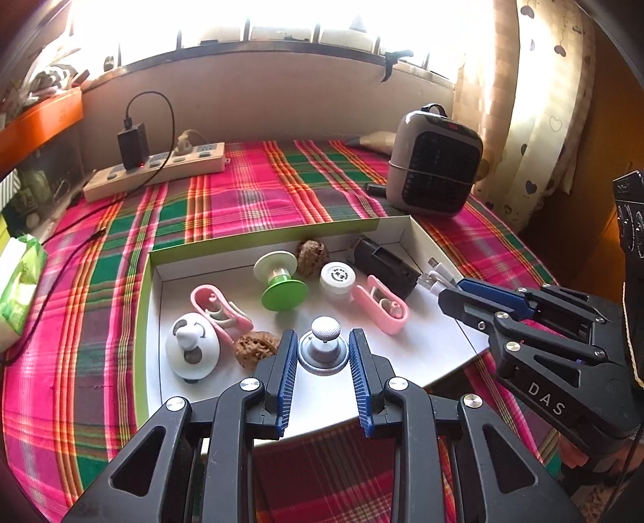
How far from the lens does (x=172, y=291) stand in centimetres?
17.7

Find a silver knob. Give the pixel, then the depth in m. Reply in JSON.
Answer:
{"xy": [324, 343], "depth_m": 0.108}

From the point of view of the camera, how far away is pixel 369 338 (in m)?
0.175

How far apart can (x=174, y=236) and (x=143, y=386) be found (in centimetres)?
16.5

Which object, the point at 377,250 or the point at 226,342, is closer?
the point at 226,342

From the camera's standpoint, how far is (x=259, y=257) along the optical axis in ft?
0.664

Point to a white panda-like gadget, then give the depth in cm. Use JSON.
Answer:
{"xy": [192, 346], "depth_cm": 12.9}

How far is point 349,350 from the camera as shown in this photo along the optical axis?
11.5 cm

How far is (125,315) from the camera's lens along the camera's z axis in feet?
0.511

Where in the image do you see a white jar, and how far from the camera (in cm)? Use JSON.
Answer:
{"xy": [337, 278], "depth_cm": 18.5}

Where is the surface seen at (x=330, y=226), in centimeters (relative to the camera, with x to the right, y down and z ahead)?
(0.7, -4.0, 20.7)

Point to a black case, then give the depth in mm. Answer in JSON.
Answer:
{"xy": [382, 263], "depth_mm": 199}

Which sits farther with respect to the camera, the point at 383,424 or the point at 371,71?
the point at 371,71

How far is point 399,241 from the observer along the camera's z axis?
25.2 centimetres

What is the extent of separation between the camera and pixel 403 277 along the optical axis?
0.194m

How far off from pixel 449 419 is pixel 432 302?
156 mm

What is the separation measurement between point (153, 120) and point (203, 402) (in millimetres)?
535

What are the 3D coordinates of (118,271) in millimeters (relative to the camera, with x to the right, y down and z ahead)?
(-197, -2, 182)

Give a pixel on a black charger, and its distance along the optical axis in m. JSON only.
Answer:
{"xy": [133, 146], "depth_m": 0.256}

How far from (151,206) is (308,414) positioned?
0.300 metres

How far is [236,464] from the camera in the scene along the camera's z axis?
0.044m
